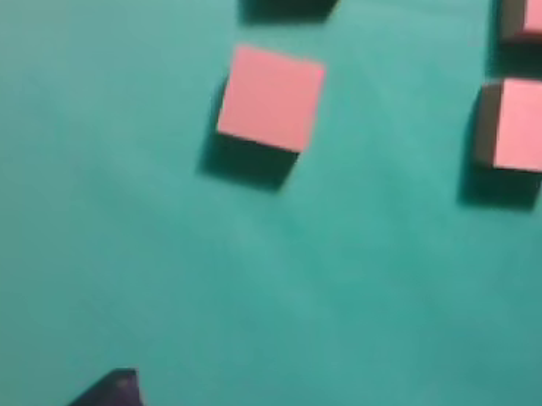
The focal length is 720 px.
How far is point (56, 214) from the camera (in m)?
0.259
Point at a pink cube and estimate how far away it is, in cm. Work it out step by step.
Position in the image: (533, 120)
Endpoints: (526, 171), (536, 80)
Size in the image = sqrt((536 - 526)**2 + (171 - 80)**2) = 92 px
Actual size ~ 3.1 cm
Depth = focal length * actual size / size in the image = 720 * 3.1 / 92 = 24.3 cm
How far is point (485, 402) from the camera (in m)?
0.286
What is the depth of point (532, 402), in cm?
28.9
